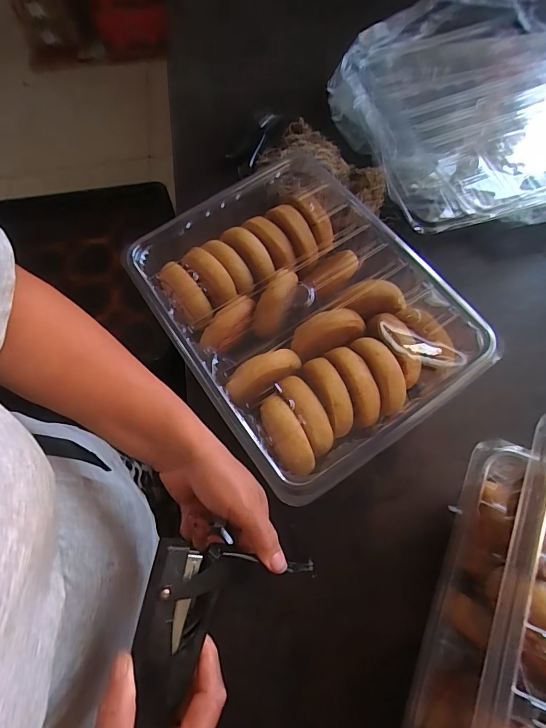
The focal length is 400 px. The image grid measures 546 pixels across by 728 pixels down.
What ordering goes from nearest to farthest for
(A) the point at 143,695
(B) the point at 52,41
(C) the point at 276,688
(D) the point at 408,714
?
1. (A) the point at 143,695
2. (D) the point at 408,714
3. (C) the point at 276,688
4. (B) the point at 52,41

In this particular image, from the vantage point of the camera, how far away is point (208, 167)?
0.726 metres

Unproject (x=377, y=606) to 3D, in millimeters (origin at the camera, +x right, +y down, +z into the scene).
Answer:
(121, 282, 465)

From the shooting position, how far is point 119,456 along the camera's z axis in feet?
1.714

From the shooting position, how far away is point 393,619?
1.496ft

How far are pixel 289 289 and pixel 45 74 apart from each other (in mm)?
2570

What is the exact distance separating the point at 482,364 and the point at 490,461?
0.349 feet

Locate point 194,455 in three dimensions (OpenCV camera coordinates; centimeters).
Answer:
(-6.2, 7.2, 31.4)

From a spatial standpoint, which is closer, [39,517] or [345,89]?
[39,517]

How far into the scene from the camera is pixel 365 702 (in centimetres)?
41.8

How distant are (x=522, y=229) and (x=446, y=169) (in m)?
0.159

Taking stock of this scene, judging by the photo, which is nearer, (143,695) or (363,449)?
(143,695)

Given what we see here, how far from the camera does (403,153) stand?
0.636 metres

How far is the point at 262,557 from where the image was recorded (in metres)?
0.312

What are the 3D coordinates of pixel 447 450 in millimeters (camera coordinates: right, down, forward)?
(231, 115, 528)

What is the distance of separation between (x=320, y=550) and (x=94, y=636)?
0.887 ft

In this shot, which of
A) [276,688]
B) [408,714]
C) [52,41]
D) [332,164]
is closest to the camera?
[408,714]

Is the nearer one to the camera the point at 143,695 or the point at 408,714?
the point at 143,695

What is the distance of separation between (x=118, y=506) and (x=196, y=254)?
1.073ft

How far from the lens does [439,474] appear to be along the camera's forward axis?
0.518m

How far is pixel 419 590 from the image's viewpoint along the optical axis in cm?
46.4

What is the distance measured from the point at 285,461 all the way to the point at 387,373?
0.508 ft

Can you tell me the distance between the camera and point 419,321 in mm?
468
